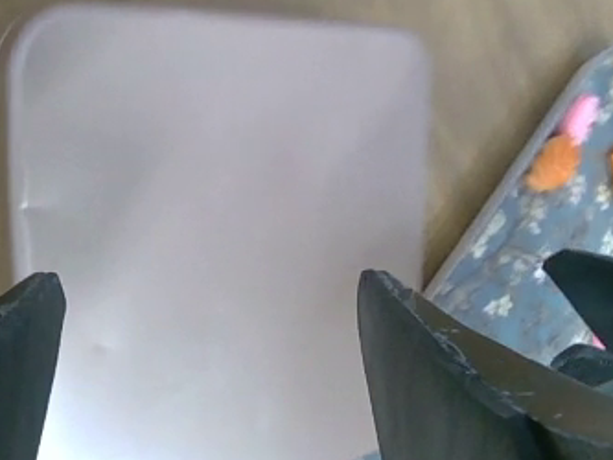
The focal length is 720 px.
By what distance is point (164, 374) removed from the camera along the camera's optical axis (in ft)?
0.777

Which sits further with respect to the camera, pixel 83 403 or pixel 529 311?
pixel 529 311

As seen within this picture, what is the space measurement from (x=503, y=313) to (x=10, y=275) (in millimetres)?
363

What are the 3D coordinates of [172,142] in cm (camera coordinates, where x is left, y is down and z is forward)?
(4.3, -2.8, 22.5)

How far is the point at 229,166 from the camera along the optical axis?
0.242 meters

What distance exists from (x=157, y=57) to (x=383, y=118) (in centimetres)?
10.8

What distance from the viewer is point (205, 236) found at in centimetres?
23.9

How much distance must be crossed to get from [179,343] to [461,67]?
0.872 feet

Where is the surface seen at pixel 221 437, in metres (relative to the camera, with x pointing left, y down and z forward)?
(0.031, 0.074, 0.258)

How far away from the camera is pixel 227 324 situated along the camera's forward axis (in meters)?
0.252

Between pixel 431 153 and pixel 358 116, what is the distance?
5.87 inches

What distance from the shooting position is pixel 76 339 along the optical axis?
0.696ft

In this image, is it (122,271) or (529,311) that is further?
(529,311)

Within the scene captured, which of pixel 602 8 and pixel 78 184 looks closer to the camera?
pixel 78 184

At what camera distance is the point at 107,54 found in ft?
0.672

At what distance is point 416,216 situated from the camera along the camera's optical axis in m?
0.318

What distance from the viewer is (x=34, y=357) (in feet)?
0.408
